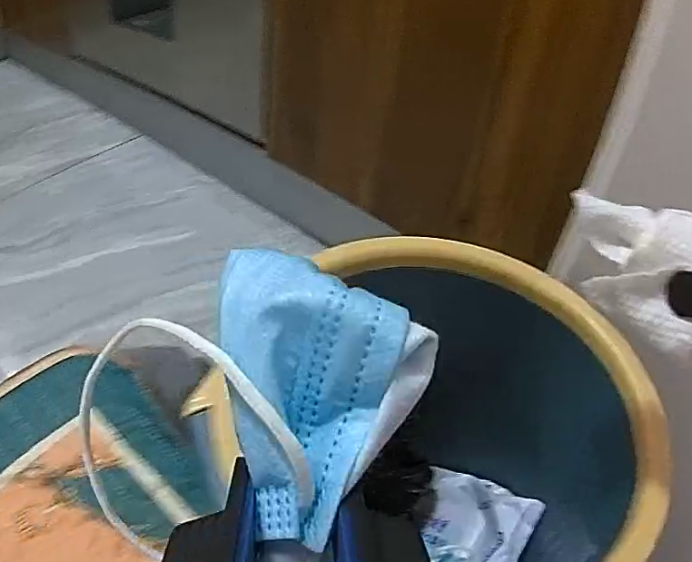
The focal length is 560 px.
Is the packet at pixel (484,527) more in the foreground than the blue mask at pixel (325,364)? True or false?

False

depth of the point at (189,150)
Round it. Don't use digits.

Eighty-eight centimetres

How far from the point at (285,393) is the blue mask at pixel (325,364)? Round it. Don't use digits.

One centimetre

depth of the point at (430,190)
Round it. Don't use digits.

Fifty-nine centimetres

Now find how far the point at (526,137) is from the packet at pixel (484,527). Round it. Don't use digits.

Thirty-four centimetres

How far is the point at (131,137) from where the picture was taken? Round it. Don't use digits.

Ninety-six centimetres

